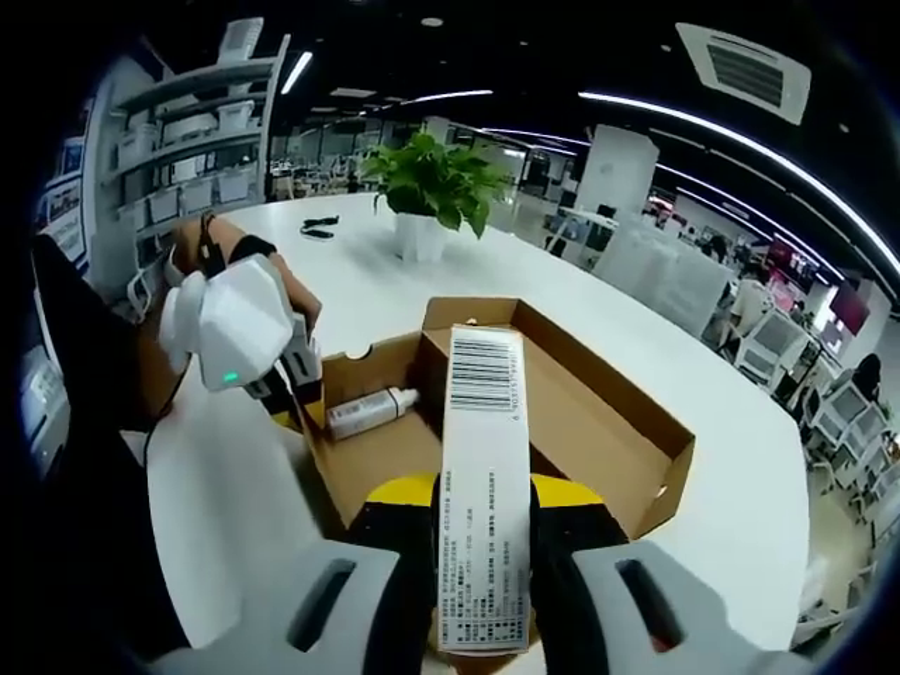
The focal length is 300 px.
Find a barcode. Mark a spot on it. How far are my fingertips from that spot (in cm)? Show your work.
Where the fingertips would meet: pixel (496, 464), depth ~ 12.8 cm
Barcode: pixel (483, 362), depth ~ 10.3 cm
Ahead = object depth - fingertip depth = 10.3 - 12.8 = -2.5 cm
Right of the fingertips ~ -0.7 cm
Down from the fingertips ~ -4.9 cm
Straight-line distance = sqrt(ahead**2 + right**2 + down**2) = sqrt((-2.5)**2 + (-0.7)**2 + (-4.9)**2) = 5.5 cm
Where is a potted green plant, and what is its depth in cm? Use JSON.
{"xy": [439, 189], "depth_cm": 61.1}
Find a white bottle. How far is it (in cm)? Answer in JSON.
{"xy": [357, 415], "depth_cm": 29.0}
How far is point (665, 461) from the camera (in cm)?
25.9
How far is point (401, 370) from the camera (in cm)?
33.2
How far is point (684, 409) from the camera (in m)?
0.438
